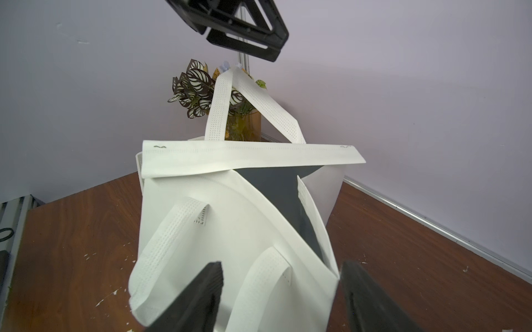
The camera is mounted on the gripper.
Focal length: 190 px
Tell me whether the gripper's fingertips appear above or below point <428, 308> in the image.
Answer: above
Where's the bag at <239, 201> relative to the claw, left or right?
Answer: left
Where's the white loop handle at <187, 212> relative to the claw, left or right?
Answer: left
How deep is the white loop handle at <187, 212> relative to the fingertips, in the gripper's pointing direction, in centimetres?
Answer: 8.0cm
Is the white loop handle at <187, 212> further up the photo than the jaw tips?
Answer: yes
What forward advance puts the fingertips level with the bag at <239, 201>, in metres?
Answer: 0.076m
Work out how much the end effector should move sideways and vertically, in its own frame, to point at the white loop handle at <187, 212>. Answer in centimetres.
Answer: left: 8.5cm, down: 3.0cm
